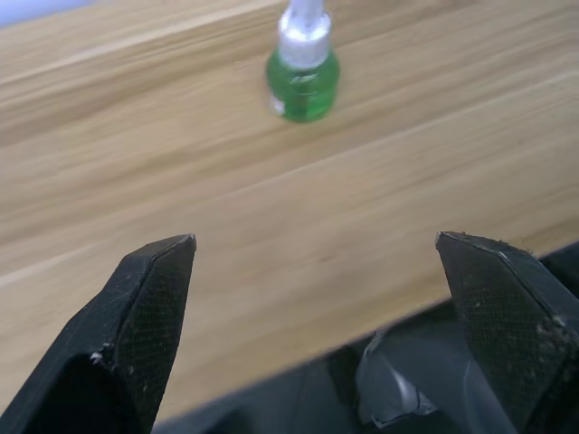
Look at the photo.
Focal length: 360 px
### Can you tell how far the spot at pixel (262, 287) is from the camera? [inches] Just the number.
7.5

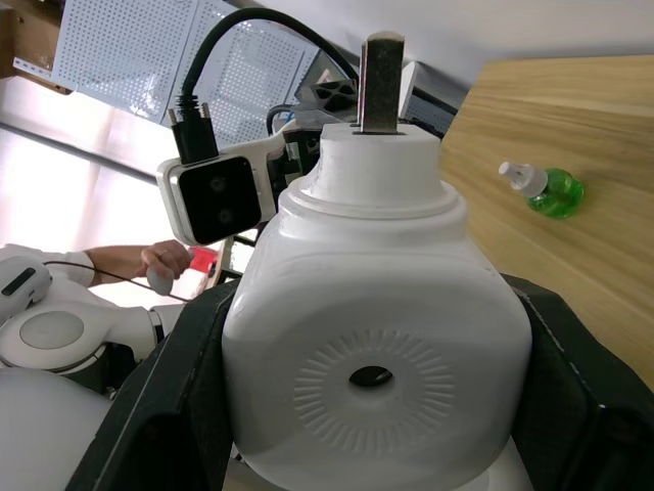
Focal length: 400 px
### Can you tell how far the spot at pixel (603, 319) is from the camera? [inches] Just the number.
12.1

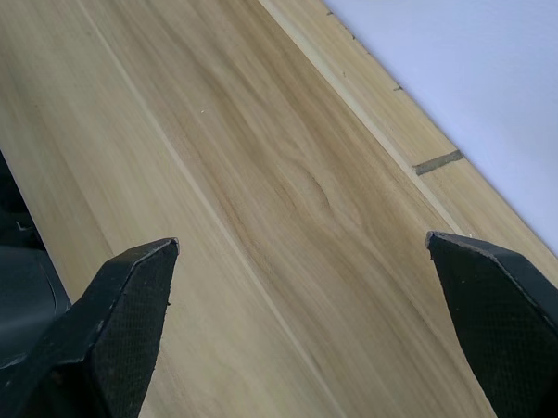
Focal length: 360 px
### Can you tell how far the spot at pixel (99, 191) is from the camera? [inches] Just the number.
9.2

